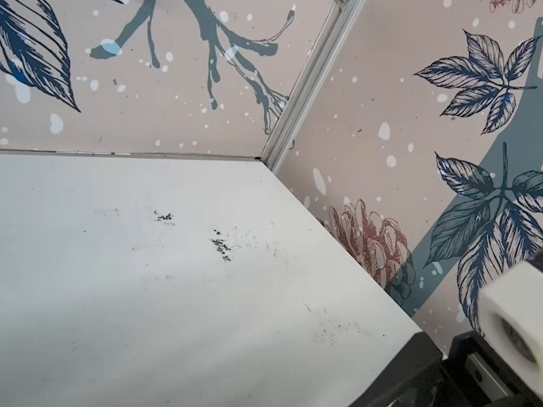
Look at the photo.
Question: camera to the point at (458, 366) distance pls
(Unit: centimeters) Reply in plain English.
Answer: The distance between the lens and the point at (458, 366) is 17.3 cm.

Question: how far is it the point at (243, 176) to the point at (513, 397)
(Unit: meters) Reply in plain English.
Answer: The point at (243, 176) and the point at (513, 397) are 0.702 m apart.

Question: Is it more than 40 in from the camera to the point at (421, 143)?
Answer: No

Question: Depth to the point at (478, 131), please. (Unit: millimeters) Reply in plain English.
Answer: From the viewpoint of this photo, the point at (478, 131) is 611 mm away.

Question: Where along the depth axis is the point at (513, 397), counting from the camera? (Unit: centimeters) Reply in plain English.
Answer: The range from the camera to the point at (513, 397) is 13.8 cm.

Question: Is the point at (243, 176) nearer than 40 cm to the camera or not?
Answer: No

